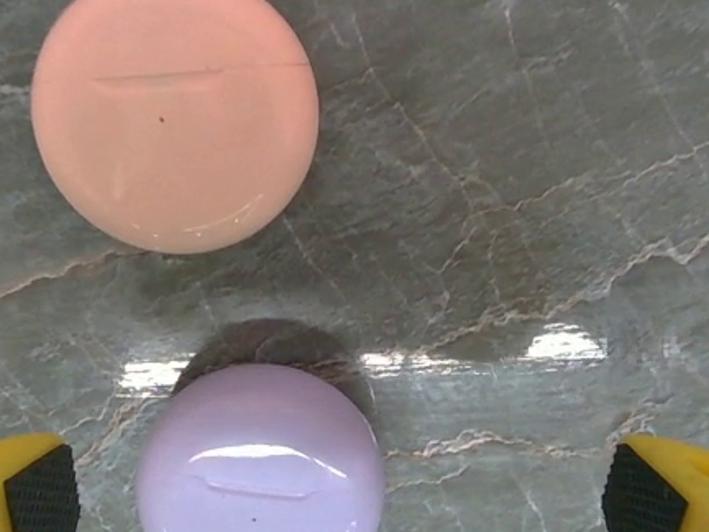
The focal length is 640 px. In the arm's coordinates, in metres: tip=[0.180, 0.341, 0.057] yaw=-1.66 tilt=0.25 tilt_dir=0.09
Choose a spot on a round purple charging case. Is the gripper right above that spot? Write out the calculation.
Round purple charging case: pixel (261, 483)
Spot straight below the gripper: (349, 350)
Offset right in the picture ≈ -0.016 m
Offset up in the picture ≈ -0.021 m
Picture right, in the arm's axes = (cos(yaw), sin(yaw)) = (cos(-1.66), sin(-1.66)) = (-0.089, -0.996)
Picture up, in the arm's axes = (-sin(yaw), cos(yaw)) = (0.996, -0.089)
Move = offset right · picture right + offset up · picture up = -0.016 · (-0.089, -0.996) + (-0.021) · (0.996, -0.089) = (-0.019, 0.018) m
Goal = tip + move = (0.180, 0.341) + (-0.019, 0.018) = (0.161, 0.359) m
Distance to move = √((-0.019)² + 0.018²) = 0.026 m
Lined up (within 0.02 m)? 0.026 ≥ 0.02, so no
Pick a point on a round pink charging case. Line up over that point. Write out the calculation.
Round pink charging case: pixel (174, 105)
Spot straight below the gripper: (349, 350)
Offset right in the picture ≈ -0.027 m
Offset up in the picture ≈ 0.051 m
Picture right, in the arm's axes = (cos(yaw), sin(yaw)) = (cos(-1.66), sin(-1.66)) = (-0.089, -0.996)
Picture up, in the arm's axes = (-sin(yaw), cos(yaw)) = (0.996, -0.089)
Move = offset right · picture right + offset up · picture up = -0.027 · (-0.089, -0.996) + 0.051 · (0.996, -0.089) = (0.053, 0.022) m
Goal = tip + move = (0.180, 0.341) + (0.053, 0.022) = (0.233, 0.363) m
Distance to move = √(0.053² + 0.022²) = 0.057 m
Lined up before moving (within 0.02 m)? 0.057 ≥ 0.02, so no
